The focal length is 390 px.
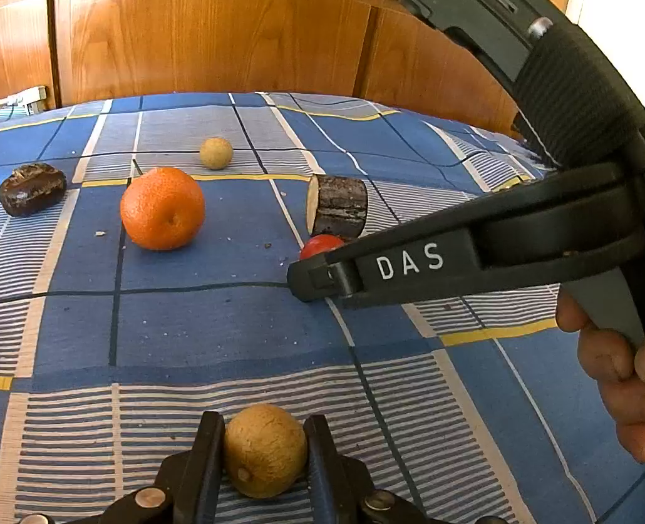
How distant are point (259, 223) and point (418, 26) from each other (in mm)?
436

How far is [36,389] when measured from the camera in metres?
0.10

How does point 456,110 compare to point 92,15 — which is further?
point 456,110

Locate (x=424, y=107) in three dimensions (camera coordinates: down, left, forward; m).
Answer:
(-0.238, -0.161, 0.546)

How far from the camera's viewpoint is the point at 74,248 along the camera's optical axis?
16.4 cm

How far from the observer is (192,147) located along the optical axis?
0.28m

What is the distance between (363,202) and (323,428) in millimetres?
129

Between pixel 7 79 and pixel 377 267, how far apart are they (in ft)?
1.58

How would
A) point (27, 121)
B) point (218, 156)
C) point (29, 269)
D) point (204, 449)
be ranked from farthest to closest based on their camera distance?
point (27, 121) → point (218, 156) → point (29, 269) → point (204, 449)

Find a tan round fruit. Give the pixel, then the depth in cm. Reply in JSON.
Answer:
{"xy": [266, 452], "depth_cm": 9.1}

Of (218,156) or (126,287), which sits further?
(218,156)

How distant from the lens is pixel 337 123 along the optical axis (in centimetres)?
38.6

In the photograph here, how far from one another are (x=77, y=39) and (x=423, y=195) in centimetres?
40.2

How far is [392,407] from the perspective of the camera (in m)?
0.14

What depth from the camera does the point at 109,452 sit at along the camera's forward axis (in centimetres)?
9.4

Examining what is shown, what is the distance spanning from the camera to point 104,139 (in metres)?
0.27

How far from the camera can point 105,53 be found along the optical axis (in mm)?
346

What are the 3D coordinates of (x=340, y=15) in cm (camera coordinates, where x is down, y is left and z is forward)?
(-31.8, -3.6, 42.1)
